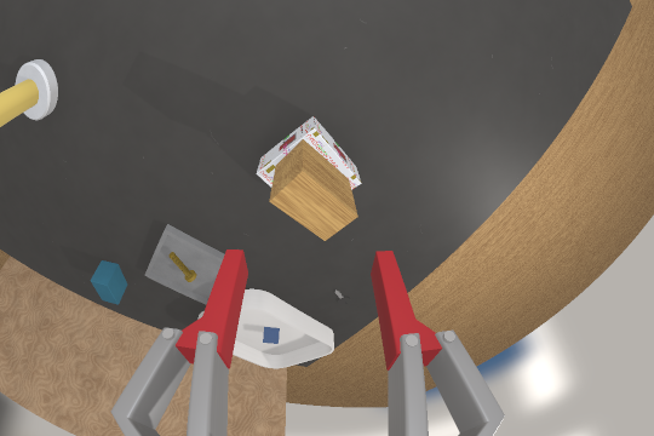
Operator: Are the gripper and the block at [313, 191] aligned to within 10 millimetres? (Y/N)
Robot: N
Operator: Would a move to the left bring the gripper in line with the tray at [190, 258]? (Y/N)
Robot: Y
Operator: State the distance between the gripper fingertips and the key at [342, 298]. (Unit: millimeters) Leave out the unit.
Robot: 417
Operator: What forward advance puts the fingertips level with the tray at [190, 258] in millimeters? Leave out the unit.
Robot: 216
